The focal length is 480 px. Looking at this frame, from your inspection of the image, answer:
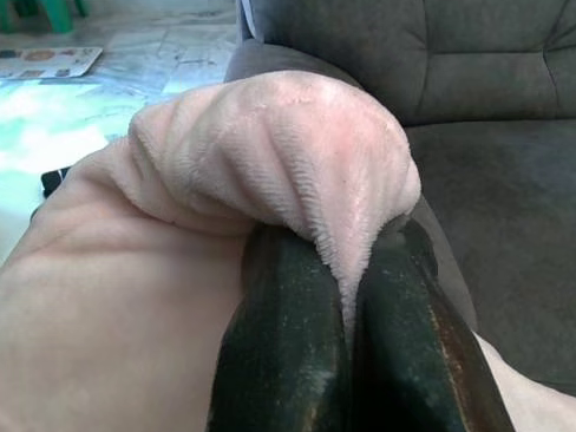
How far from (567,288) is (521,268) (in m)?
0.053

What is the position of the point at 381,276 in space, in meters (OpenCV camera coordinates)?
(0.013, 0.008, 0.066)

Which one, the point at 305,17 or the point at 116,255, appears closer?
the point at 116,255

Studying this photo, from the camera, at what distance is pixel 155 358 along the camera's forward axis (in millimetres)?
110

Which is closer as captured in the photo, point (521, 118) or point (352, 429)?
point (352, 429)

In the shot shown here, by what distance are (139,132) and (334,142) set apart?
0.190 ft

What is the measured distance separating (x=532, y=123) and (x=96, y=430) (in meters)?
0.920

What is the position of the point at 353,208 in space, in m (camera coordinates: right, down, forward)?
(0.009, -0.001, 0.068)

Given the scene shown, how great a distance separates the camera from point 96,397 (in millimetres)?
109

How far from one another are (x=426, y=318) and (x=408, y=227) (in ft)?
0.084

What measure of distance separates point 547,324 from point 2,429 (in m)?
0.555

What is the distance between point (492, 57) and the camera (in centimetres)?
82.9

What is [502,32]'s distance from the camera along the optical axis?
817 mm

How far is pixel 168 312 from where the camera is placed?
4.39 inches

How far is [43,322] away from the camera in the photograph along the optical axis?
0.114m

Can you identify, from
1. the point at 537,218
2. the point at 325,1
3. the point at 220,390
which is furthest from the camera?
the point at 325,1

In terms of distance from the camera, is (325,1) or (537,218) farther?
(325,1)

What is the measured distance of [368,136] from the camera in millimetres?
76

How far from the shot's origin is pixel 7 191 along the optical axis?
877 mm

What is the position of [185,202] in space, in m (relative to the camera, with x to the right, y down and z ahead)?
(-0.021, -0.003, 0.100)

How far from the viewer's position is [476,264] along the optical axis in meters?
0.577

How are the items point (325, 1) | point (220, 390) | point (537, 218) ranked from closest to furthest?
point (220, 390)
point (537, 218)
point (325, 1)
